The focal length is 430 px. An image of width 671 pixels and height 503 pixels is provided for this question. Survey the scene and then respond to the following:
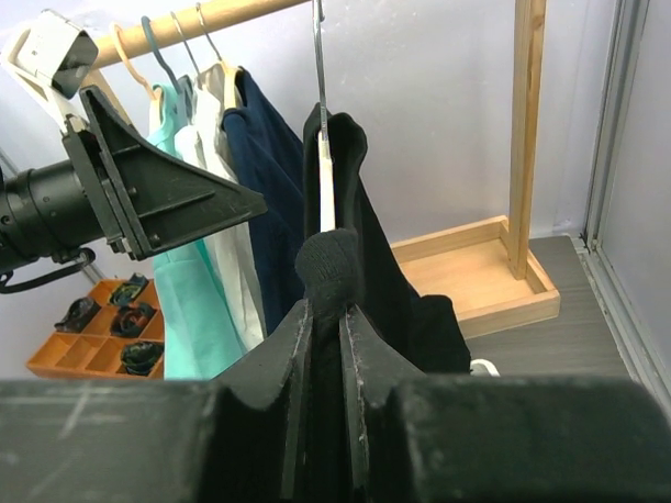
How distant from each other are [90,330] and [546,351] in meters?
0.915

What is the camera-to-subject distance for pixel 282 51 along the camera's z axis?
724 mm

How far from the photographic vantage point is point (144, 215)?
25.6cm

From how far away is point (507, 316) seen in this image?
0.714 metres

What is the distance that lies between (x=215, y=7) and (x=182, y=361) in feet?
1.246

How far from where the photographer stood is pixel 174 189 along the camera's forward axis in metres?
0.264

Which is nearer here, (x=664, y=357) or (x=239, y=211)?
(x=239, y=211)

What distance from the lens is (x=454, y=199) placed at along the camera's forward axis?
87.7 cm

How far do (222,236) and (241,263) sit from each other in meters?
0.033

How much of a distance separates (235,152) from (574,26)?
57.1 centimetres

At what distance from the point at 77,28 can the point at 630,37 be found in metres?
0.721

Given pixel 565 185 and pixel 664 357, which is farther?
pixel 565 185

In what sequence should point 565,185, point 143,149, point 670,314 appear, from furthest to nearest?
1. point 565,185
2. point 670,314
3. point 143,149

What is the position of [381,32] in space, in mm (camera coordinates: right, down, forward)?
(74, -350, 690)

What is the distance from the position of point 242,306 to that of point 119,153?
0.227m

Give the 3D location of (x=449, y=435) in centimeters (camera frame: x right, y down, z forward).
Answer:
(0.8, 1.3, 3.1)

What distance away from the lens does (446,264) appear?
0.876 metres

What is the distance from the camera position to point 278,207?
482 mm

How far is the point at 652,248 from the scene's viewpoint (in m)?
0.654

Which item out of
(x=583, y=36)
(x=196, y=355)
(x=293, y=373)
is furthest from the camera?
(x=583, y=36)

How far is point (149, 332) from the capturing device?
2.927ft

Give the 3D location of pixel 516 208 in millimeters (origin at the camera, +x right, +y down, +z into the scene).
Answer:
(295, -70, 702)

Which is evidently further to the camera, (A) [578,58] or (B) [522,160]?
(A) [578,58]
